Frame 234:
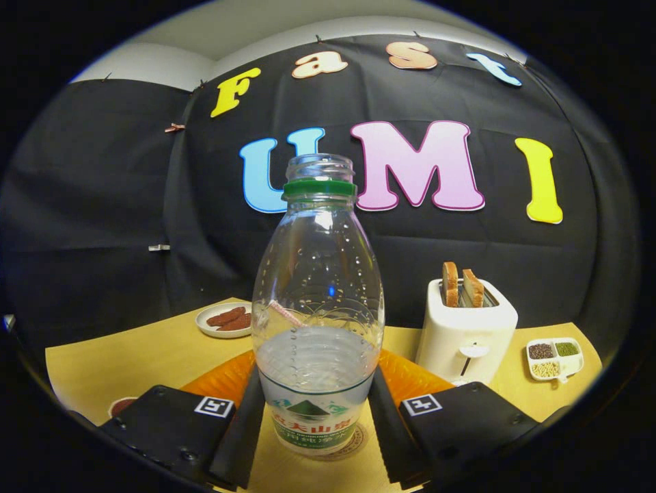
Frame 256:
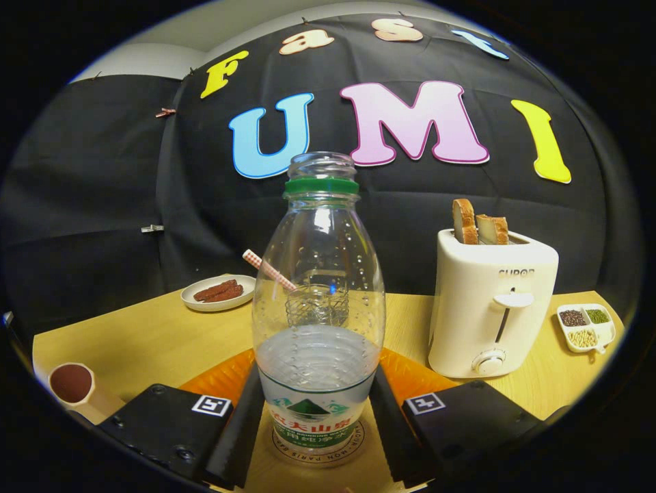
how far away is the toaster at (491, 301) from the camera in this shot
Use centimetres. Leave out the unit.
13.8
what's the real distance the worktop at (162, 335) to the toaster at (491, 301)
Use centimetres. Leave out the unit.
47.8
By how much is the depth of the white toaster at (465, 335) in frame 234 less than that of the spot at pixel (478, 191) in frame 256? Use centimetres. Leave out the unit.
20.9
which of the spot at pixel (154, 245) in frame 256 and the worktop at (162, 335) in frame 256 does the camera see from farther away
spot at pixel (154, 245) in frame 256
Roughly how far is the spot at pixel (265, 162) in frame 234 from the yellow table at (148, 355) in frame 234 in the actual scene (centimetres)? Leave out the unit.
72.3
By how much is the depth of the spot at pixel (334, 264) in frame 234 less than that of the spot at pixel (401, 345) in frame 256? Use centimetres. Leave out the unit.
17.0
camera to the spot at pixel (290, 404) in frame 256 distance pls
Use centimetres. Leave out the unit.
8.2
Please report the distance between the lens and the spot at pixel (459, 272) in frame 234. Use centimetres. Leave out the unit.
48.9
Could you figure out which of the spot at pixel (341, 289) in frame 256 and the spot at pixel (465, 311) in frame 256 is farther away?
spot at pixel (465, 311) in frame 256
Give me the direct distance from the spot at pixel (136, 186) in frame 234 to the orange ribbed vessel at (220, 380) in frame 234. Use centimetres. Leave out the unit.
111.2
